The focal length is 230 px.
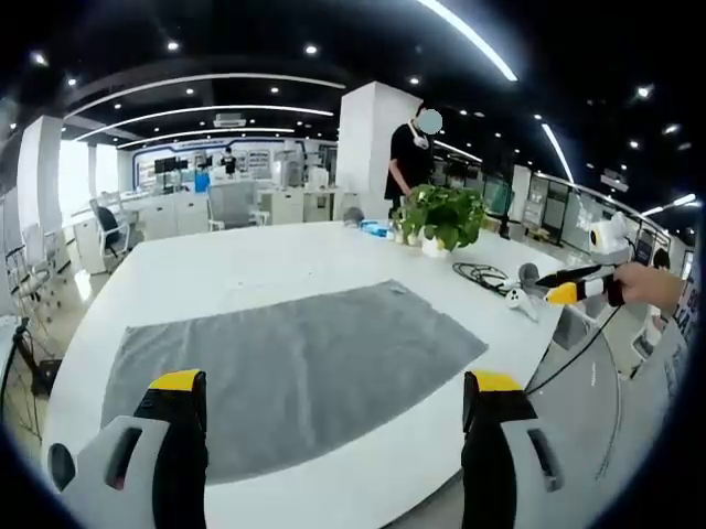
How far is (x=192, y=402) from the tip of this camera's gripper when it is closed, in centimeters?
8.2

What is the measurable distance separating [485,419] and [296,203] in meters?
2.91

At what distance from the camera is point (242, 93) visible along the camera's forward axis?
340.8 cm

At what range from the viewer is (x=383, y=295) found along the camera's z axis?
1.921 ft

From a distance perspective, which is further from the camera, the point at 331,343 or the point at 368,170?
the point at 368,170

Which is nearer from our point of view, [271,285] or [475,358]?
[475,358]

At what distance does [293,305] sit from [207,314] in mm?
198

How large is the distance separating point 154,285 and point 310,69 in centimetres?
390.4

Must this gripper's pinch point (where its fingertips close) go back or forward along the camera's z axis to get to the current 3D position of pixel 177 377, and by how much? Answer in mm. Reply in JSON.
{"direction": "back", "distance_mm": 43}

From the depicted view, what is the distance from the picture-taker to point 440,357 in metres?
0.39

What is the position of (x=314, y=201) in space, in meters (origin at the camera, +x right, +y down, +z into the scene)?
(-0.610, -1.355, 4.571)

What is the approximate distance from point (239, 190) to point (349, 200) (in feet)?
5.53

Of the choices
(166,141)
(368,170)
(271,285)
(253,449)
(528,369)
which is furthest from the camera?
(166,141)

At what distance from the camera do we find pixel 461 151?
480.5cm

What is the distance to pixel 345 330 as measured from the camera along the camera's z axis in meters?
0.45

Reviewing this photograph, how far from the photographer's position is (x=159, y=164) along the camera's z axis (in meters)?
3.85

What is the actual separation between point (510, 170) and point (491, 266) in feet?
4.86

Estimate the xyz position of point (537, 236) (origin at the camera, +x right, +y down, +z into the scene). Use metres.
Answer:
(5.147, -0.853, 4.633)

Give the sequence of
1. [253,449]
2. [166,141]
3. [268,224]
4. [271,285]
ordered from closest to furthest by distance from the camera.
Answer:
[253,449] → [271,285] → [268,224] → [166,141]

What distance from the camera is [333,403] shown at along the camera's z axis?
290mm

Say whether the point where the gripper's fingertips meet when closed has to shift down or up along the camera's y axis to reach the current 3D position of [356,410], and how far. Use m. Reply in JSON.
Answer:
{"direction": "down", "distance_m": 0.147}

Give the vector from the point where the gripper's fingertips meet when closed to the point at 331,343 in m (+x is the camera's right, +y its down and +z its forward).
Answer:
(-0.022, 0.086, 0.287)

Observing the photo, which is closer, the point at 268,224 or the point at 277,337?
the point at 277,337

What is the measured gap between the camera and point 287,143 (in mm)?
6044

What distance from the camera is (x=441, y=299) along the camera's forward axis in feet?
1.94

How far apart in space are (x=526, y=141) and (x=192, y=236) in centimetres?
609.8

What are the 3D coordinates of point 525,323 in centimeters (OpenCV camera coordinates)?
(50.1, 15.3, 49.3)
